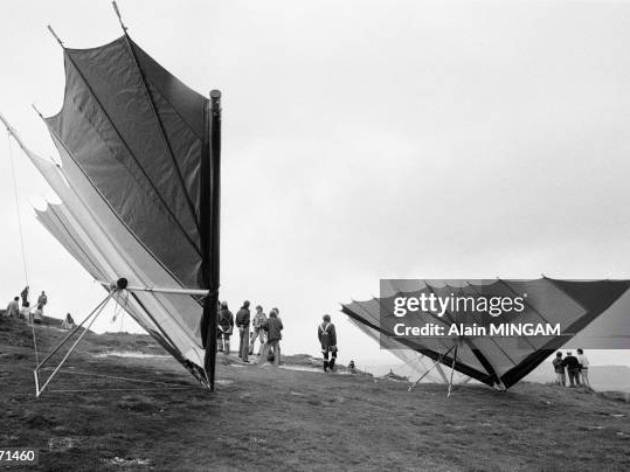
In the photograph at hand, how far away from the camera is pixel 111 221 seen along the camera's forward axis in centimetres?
1110

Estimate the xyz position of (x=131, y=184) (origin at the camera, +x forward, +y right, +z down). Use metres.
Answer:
(10.93, -3.68, -1.04)

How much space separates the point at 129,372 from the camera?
44.5ft

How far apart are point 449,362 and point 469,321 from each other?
5.88 feet

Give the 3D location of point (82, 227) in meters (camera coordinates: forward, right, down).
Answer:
(10.98, -4.68, -0.18)

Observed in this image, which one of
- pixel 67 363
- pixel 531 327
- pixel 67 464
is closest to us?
pixel 67 464

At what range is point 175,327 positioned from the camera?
10651 millimetres

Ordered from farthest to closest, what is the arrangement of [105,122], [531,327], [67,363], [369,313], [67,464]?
1. [369,313]
2. [531,327]
3. [67,363]
4. [105,122]
5. [67,464]

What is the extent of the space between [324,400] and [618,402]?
11986mm

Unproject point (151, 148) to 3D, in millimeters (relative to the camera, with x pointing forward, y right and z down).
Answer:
(10582, -3176, -1690)

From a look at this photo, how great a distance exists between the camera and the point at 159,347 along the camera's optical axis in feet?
70.7

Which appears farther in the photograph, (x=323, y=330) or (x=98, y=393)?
(x=323, y=330)

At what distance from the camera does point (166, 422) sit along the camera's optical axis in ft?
30.1

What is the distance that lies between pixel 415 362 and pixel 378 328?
1748 mm

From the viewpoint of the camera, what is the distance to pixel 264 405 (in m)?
11.6

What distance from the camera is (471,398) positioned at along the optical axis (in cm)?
1590

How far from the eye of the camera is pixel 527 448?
1028 cm

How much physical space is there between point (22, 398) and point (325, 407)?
20.1 feet

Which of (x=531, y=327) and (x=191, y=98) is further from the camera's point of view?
(x=531, y=327)

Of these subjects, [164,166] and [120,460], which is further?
[164,166]

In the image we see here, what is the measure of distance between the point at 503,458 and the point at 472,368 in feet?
28.5

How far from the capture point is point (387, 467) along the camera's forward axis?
26.8 feet

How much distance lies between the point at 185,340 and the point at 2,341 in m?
8.47
